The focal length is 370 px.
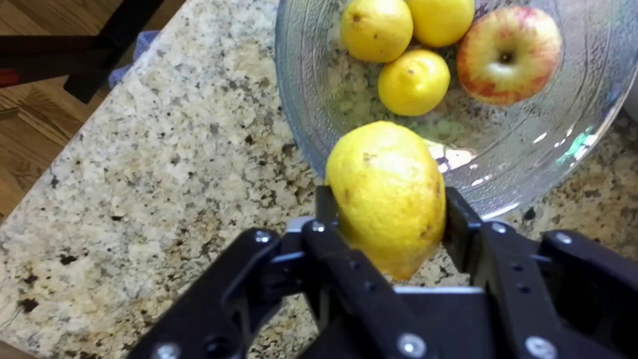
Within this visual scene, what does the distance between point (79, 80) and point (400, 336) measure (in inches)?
56.03

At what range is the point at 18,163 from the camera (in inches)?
50.38

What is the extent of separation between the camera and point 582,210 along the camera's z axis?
0.461 meters

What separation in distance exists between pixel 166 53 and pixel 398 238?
30.6 centimetres

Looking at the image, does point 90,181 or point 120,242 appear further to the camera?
point 120,242

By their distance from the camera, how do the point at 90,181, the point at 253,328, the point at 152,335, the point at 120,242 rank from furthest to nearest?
the point at 120,242, the point at 90,181, the point at 253,328, the point at 152,335

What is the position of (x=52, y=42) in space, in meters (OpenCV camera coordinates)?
(-0.579, -0.297, 0.786)

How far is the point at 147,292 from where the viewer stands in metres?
0.434

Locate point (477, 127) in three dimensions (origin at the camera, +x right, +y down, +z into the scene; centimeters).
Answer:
(17.3, -5.8, 40.5)

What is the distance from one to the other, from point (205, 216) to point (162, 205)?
4.6cm

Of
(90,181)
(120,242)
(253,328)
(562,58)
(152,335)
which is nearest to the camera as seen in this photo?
(152,335)

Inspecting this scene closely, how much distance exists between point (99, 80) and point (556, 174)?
132.3 centimetres

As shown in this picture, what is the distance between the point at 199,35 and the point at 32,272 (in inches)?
12.69

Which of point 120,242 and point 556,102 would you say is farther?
point 120,242

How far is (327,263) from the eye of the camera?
98mm

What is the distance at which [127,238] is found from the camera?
406 millimetres

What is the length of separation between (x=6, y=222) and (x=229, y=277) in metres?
0.421

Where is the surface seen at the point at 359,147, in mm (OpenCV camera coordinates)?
(16, -13, 149)

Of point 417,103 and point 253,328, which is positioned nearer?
point 253,328

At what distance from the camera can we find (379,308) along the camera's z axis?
79mm

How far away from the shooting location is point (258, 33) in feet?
1.140

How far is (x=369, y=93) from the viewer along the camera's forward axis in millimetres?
377

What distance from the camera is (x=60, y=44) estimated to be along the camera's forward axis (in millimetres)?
815
